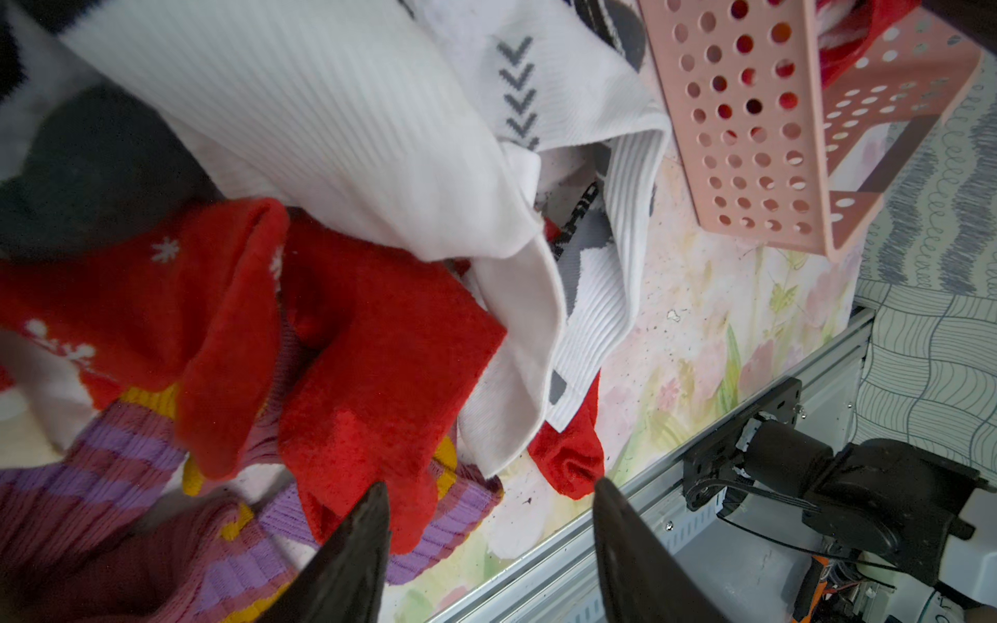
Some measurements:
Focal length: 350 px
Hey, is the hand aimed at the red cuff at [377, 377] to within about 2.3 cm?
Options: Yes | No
No
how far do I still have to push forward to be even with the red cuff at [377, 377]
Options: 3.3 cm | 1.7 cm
3.3 cm
